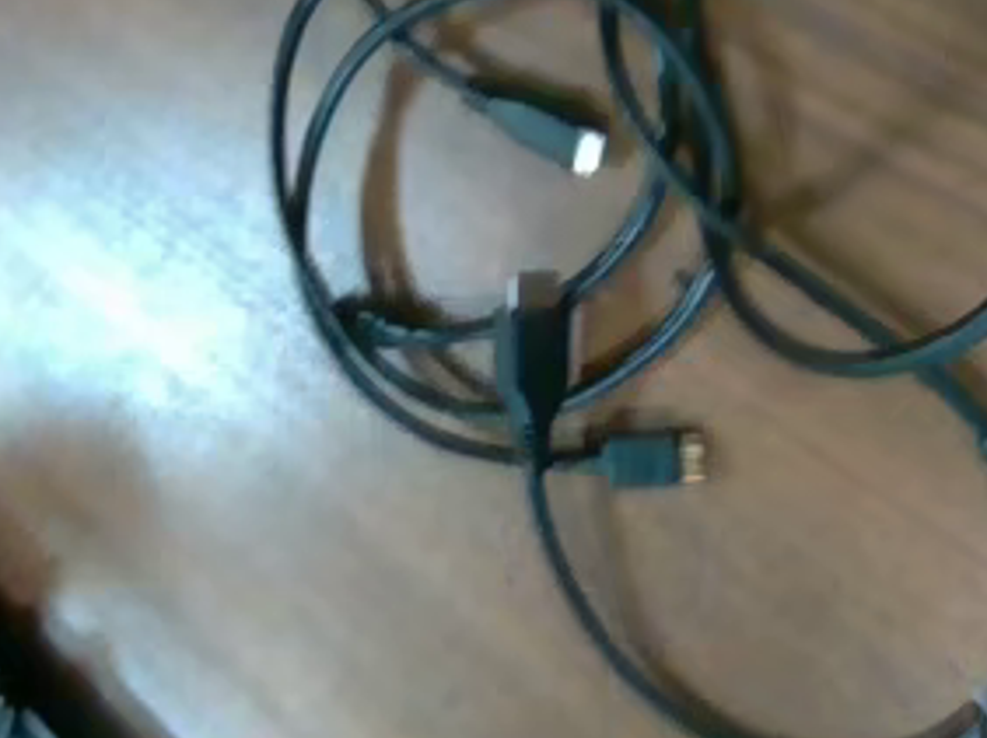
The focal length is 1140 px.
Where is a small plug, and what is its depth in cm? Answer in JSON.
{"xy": [649, 459], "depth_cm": 29.8}
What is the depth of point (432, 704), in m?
0.35
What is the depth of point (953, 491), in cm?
26.3
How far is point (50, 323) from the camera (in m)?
0.44
